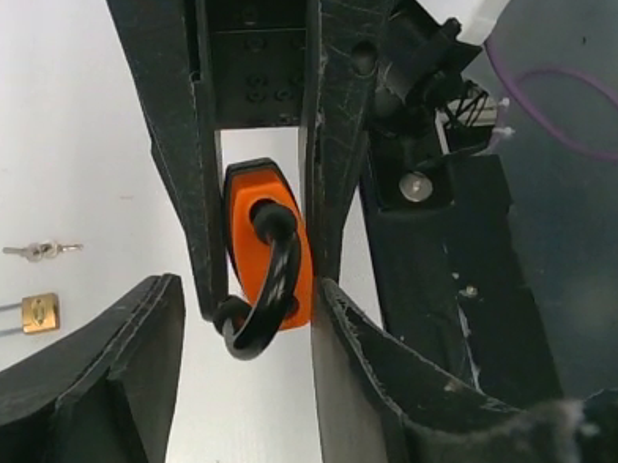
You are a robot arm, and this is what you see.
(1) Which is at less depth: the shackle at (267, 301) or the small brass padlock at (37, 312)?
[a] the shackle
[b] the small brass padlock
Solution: [a]
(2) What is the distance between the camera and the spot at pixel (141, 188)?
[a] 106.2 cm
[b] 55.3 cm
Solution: [b]
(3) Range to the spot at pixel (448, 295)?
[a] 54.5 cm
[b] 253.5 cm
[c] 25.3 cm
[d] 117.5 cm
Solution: [a]
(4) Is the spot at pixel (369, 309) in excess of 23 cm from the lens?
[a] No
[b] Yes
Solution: [b]
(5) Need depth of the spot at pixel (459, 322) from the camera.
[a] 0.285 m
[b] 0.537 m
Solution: [b]
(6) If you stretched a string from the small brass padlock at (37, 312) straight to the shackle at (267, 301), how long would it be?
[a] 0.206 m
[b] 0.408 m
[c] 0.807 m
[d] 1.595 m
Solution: [b]
